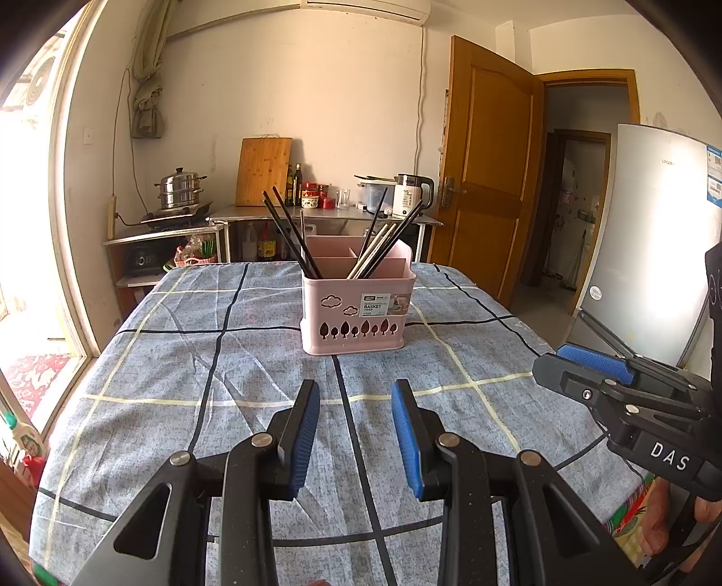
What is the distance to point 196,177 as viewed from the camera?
46.42 inches

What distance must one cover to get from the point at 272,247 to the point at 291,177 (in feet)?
1.46

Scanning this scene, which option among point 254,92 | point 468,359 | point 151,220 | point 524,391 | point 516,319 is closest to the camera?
point 524,391

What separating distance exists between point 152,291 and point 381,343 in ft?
1.66

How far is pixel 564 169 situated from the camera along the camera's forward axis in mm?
2345

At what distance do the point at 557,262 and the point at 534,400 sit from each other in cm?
365.2

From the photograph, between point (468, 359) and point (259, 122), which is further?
point (259, 122)

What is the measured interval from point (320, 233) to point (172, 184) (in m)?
0.96

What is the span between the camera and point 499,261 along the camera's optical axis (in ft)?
5.64

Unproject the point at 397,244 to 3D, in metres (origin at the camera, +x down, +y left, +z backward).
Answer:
(-0.106, -0.059, -0.405)

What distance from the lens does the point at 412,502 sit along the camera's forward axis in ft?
0.65

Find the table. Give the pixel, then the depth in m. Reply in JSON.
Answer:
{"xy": [180, 383], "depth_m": 0.284}

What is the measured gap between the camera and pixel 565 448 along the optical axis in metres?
0.23

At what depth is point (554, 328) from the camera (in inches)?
80.38

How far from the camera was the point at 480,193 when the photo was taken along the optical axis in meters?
1.44

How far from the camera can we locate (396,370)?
355mm

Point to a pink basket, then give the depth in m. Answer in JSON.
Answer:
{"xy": [356, 315], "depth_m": 0.362}

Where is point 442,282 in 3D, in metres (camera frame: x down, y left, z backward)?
(-0.078, -0.203, -0.640)

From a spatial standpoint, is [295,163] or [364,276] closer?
[364,276]
